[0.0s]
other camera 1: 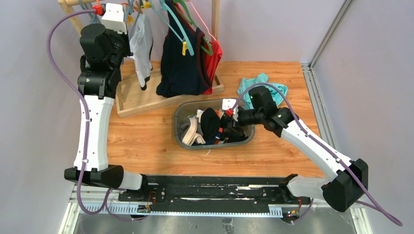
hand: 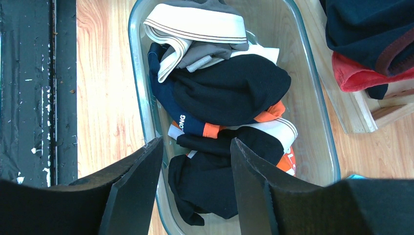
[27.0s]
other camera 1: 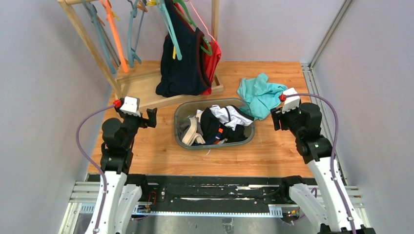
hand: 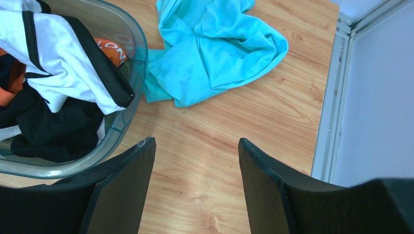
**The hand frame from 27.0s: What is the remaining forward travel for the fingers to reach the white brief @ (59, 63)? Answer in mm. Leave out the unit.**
127

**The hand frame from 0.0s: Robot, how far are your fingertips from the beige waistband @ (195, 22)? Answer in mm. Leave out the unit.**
163

